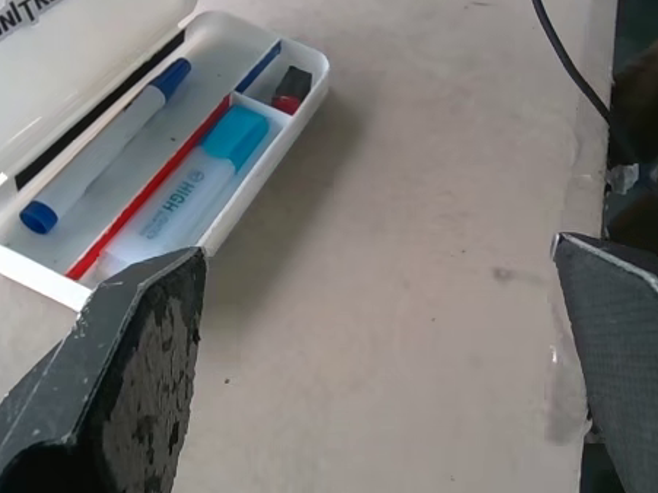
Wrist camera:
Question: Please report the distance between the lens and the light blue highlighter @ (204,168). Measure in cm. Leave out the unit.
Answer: 26

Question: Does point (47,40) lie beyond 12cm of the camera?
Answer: yes

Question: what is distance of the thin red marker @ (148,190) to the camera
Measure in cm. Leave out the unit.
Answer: 24

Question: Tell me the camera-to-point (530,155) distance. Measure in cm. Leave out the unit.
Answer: 33

